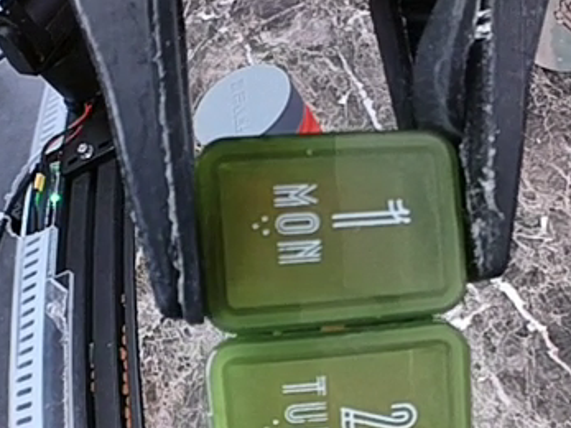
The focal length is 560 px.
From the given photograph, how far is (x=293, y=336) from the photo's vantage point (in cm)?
8.2

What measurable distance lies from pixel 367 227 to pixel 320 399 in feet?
0.09

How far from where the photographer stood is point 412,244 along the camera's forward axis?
82mm

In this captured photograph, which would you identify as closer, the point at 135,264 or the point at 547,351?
the point at 547,351

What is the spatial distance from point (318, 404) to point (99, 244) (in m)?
0.36

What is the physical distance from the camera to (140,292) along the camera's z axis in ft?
1.22

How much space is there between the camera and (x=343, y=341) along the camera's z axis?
8.2 cm

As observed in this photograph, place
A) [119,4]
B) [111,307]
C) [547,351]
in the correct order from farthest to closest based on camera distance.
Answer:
[111,307] → [547,351] → [119,4]

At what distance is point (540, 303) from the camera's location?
259mm

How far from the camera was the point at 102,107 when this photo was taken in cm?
48.8

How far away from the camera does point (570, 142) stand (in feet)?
0.96

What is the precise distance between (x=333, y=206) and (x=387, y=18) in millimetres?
57

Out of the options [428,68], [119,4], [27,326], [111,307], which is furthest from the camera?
[27,326]

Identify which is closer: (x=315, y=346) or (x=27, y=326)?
(x=315, y=346)

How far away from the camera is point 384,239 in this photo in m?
0.08

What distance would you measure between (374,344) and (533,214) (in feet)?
0.77

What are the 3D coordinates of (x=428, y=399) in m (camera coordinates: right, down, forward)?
(0.021, 0.028, 0.080)

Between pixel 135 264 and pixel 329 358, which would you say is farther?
pixel 135 264

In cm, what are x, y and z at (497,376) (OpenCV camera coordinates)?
(10.2, 7.9, 25.2)

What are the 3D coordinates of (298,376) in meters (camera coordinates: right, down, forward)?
(0.002, 0.024, 0.081)

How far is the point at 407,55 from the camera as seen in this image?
11.1cm
